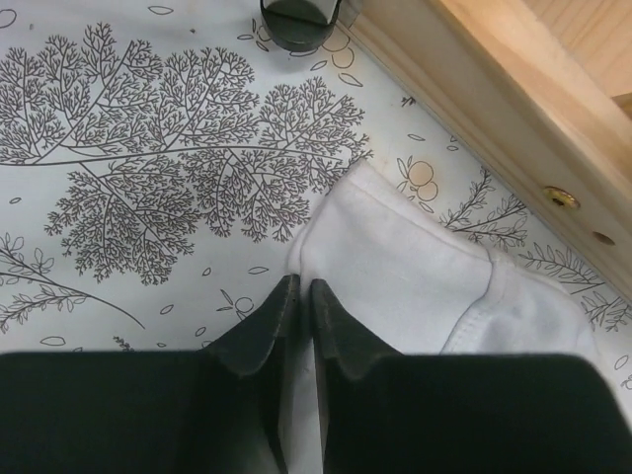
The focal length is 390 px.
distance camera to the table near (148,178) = 14 cm
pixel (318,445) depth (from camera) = 17 cm
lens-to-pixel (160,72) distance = 13 cm
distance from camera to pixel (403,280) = 16 cm
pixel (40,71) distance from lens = 13 cm
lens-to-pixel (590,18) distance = 14 cm
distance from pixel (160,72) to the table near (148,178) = 4 cm
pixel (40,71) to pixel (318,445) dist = 18 cm
